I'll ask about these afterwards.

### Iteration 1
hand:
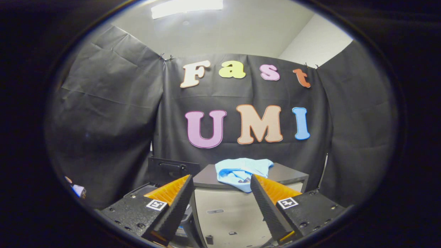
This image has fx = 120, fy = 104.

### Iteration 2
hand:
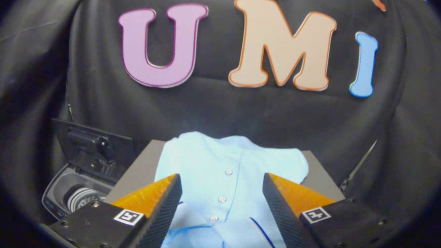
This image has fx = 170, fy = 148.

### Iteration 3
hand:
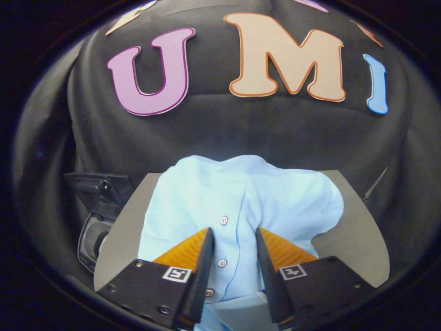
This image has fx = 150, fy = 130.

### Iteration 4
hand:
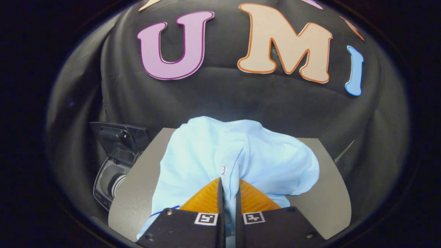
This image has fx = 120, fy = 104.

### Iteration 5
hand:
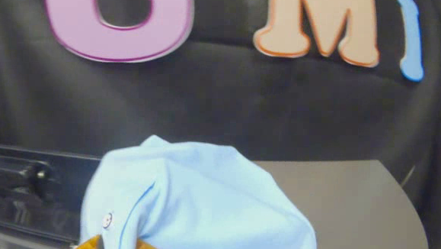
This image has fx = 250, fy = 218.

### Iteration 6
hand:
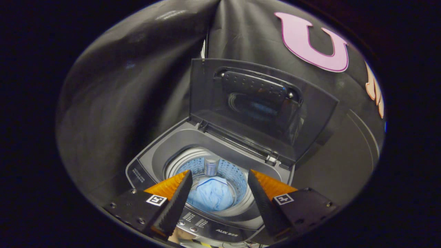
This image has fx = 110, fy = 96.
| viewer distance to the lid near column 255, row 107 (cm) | 23 |
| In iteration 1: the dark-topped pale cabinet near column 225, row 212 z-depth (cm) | 24 |
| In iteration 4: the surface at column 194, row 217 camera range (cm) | 6 |
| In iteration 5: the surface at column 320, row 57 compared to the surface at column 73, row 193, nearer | surface at column 73, row 193 |
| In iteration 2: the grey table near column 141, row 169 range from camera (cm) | 24 |
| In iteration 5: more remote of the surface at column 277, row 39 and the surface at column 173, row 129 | surface at column 173, row 129 |
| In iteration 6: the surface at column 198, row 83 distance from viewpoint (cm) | 26 |
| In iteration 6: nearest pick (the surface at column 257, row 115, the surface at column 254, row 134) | surface at column 257, row 115 |
